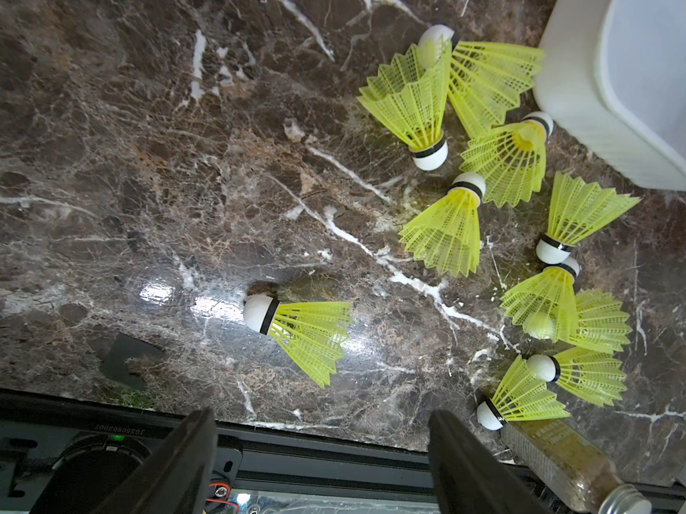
how far ahead of the gripper tips is the neon yellow-green shuttlecock located at (585, 371) along its axis -> 6 inches
Does the neon yellow-green shuttlecock located at (585, 371) lie on the left-hand or right-hand side of the gripper? -> Right
